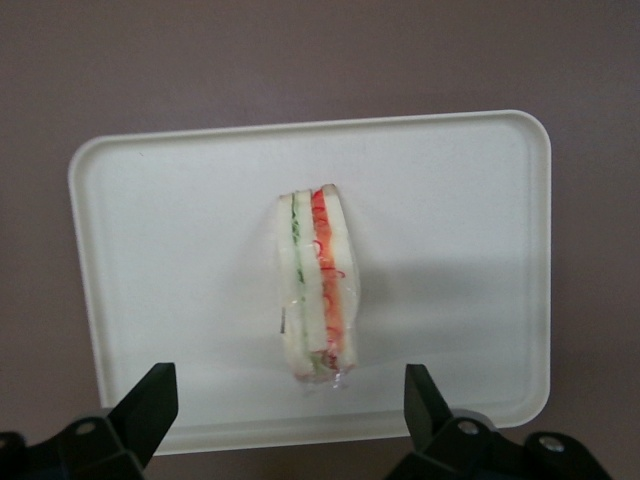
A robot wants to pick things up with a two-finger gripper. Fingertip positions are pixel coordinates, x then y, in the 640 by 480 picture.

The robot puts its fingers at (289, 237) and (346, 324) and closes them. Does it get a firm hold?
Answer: No

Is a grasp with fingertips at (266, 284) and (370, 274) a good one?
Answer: Yes

